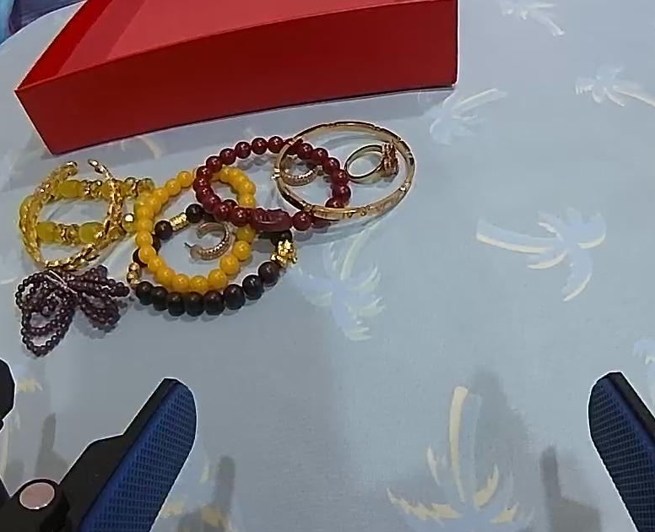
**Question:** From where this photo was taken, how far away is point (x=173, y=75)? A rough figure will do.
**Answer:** 25 centimetres.

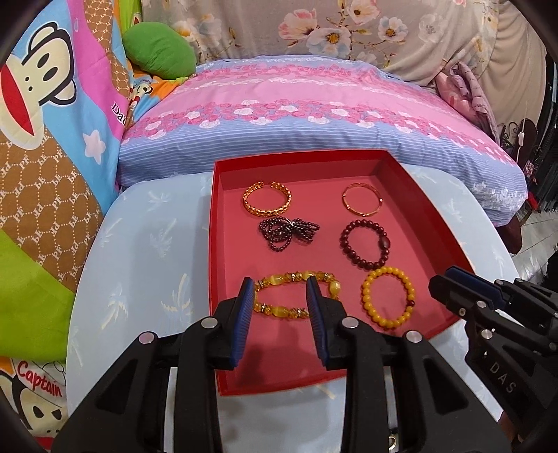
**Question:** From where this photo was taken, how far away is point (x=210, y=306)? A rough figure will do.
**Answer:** 14 centimetres.

